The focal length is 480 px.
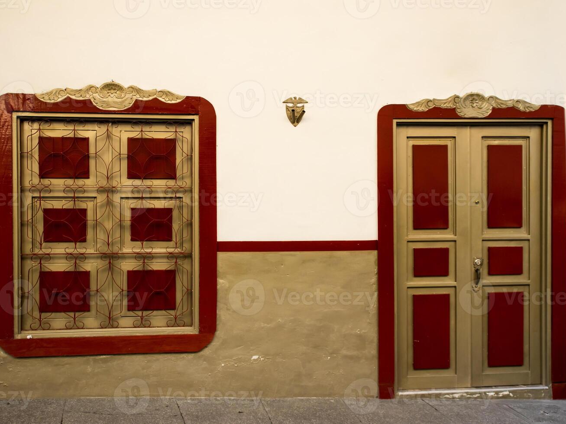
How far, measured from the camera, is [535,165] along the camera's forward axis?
13.2 ft

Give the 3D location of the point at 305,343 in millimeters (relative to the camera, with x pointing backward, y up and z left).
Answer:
(-3846, -1053, -176)

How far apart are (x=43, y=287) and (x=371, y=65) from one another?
3.11m

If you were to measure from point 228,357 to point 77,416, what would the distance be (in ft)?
3.76

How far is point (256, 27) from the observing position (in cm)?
379

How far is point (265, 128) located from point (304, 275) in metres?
1.21

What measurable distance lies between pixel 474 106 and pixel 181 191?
8.01 ft

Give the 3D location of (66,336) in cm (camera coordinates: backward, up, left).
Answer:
(-368, -96, 166)

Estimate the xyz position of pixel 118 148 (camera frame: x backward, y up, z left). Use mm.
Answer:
(-3747, 496, 1287)

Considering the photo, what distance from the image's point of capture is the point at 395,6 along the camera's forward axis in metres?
3.88

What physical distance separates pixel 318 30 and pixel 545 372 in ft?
11.1

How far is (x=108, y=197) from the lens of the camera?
12.3 ft

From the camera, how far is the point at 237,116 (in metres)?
3.77

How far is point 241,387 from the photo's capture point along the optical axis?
3.80m

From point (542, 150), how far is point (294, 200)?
210 centimetres

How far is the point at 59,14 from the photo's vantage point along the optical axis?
12.1 ft

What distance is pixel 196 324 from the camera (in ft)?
12.4

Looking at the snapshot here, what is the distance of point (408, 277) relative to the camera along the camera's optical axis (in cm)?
398
